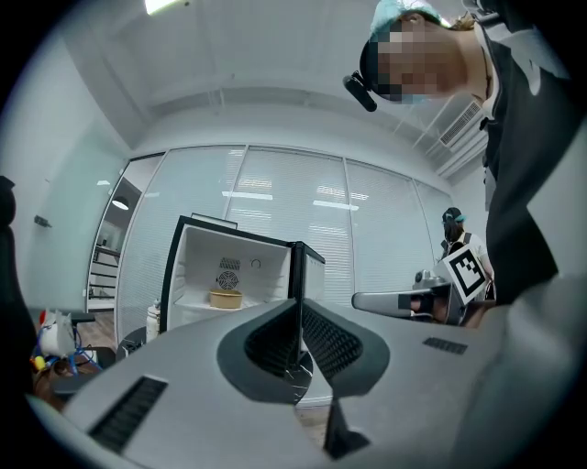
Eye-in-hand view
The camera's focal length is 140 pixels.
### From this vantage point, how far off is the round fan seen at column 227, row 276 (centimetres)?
The round fan seen at column 227, row 276 sits about 56.1 centimetres away.

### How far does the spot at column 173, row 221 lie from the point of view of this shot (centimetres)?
99.7 centimetres or so.

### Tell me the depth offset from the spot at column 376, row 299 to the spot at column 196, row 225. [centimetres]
The spot at column 196, row 225 is farther by 23.4 centimetres.

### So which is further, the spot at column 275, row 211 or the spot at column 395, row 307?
The spot at column 275, row 211 is farther.

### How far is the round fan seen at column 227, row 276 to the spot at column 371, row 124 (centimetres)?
Approximately 292.3 centimetres.

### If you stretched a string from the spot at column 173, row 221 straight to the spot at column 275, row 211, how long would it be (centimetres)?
It's about 93.1 centimetres.

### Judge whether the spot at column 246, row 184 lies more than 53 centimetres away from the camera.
Yep.

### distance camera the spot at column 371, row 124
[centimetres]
Approximately 183.4 centimetres.

